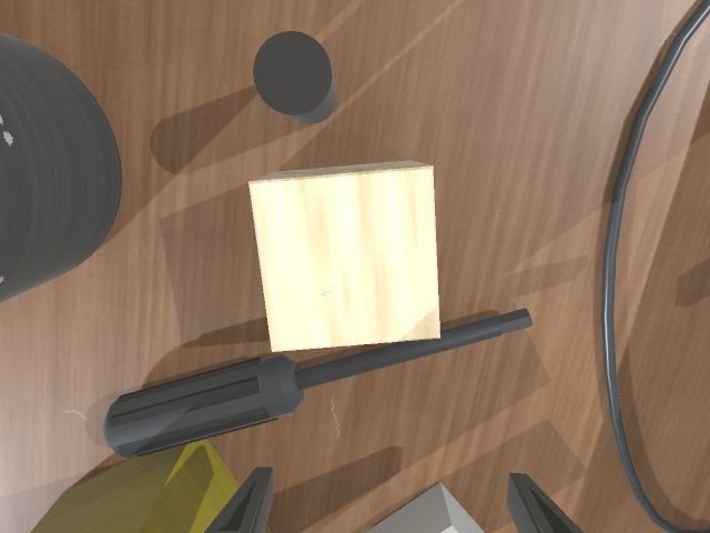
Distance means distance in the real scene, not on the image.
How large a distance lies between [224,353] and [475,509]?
0.110 meters

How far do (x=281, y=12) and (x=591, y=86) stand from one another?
9.4 cm

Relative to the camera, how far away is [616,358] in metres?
0.165

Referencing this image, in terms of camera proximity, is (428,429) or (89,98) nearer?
(89,98)

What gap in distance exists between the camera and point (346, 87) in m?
0.143

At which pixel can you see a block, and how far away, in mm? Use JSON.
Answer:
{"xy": [347, 254], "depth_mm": 112}

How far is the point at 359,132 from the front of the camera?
0.146 metres

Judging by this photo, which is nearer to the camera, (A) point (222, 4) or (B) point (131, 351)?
(A) point (222, 4)

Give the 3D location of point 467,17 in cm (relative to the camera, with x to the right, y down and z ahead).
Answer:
(3.3, -7.2, 13.8)

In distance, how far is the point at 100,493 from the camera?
15.8cm

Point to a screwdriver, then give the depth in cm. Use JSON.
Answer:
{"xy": [262, 390], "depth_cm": 14.6}

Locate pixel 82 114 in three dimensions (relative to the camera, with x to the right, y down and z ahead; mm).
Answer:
(-73, -40, 128)

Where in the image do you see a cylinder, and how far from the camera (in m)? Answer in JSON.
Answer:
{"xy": [295, 77], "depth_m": 0.100}

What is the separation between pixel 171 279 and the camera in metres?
0.157

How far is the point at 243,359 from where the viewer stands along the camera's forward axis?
0.164 meters

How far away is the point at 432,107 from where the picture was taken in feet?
0.474

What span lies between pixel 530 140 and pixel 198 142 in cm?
10.2

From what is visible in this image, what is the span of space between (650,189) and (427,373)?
93 millimetres

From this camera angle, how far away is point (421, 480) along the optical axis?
0.580 ft
